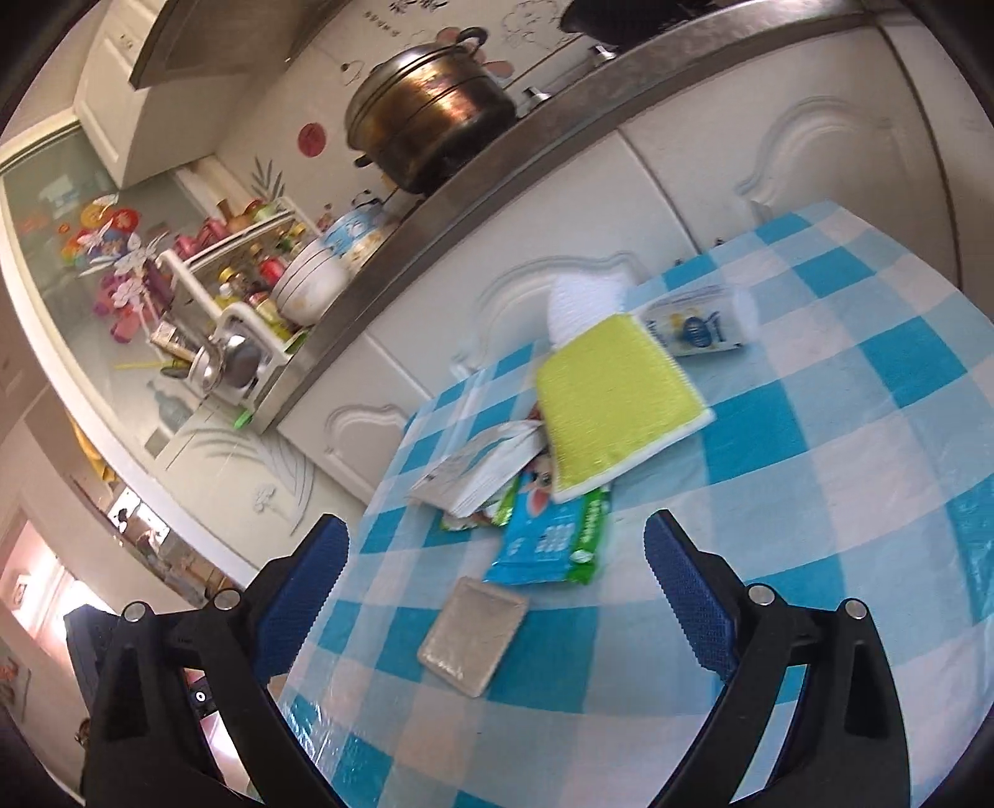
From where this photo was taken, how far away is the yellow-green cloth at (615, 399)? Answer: 8.0in.
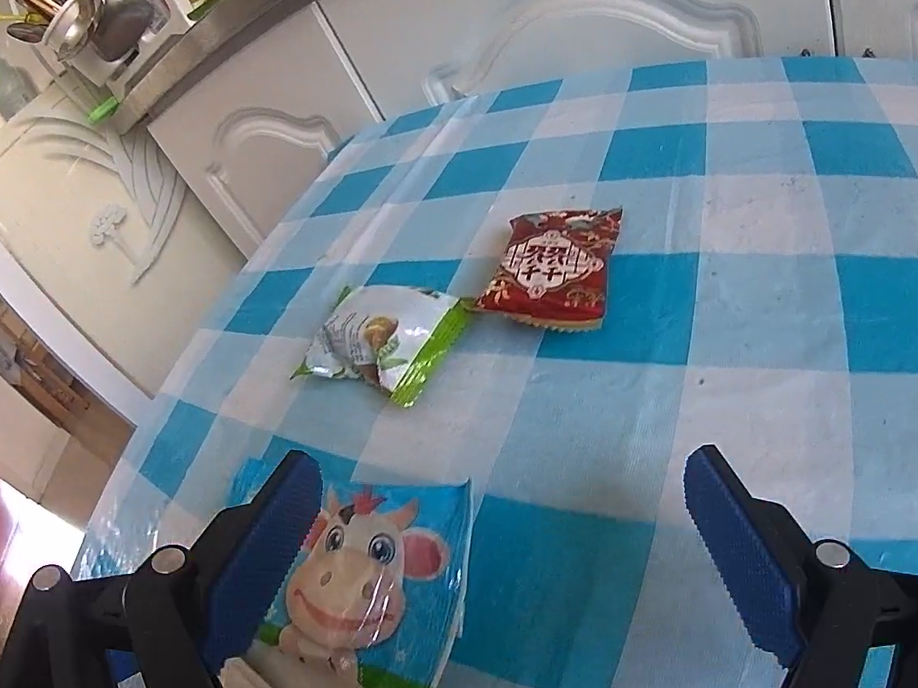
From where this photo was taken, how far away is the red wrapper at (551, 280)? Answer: 7.2in.
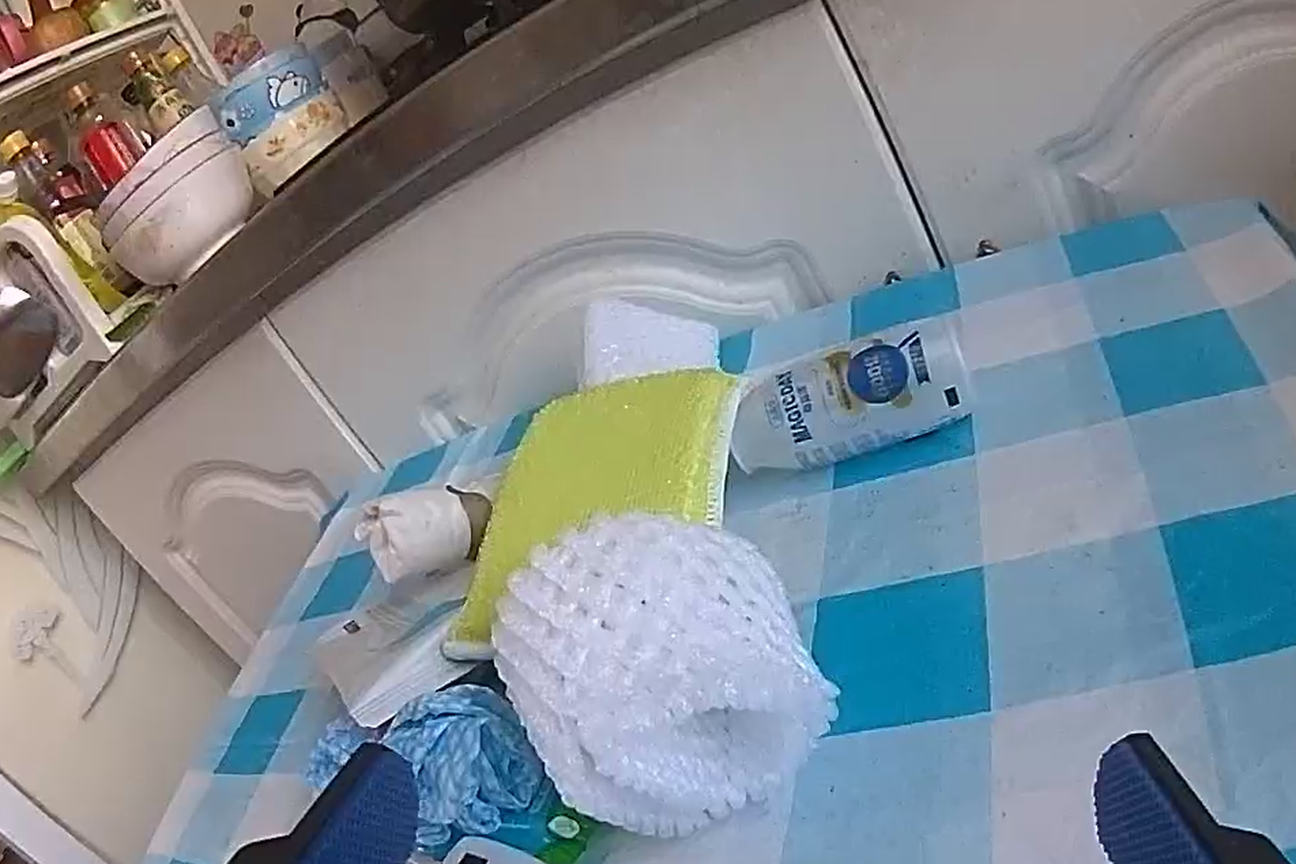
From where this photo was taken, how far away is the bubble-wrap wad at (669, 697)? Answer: 7.4in.
